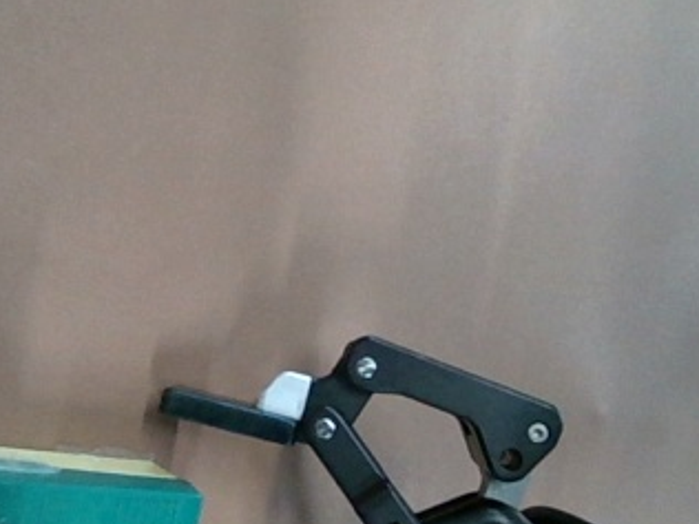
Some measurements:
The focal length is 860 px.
Input: How much larger is the depth of the spot at <622, 480> than that of the spot at <12, 505>, in centimetres?
Output: 21.9 cm
Input: Estimate how far from the lens the spot at <450, 334> is. Measure in centimetres.
Output: 31.7 cm
Input: So how far away from us is the spot at <328, 306> in this picture, in centimetres?
Output: 27.9 cm
Input: So how far away from us is the spot at <27, 67> in this picture, in centimetres?
Output: 20.9 cm
Input: Find the distance between the spot at <647, 14> and the camera. Measure in centimetres.
Output: 37.9 cm
